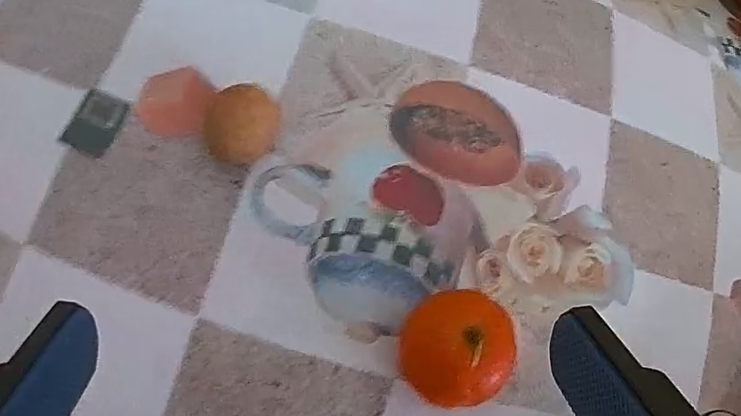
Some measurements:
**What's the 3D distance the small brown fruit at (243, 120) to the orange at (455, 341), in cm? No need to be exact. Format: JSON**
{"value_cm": 9}

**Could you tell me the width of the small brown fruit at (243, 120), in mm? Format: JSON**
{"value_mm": 24}

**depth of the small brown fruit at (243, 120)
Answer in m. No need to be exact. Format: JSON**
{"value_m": 0.17}

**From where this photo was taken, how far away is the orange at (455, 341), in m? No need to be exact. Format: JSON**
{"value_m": 0.15}

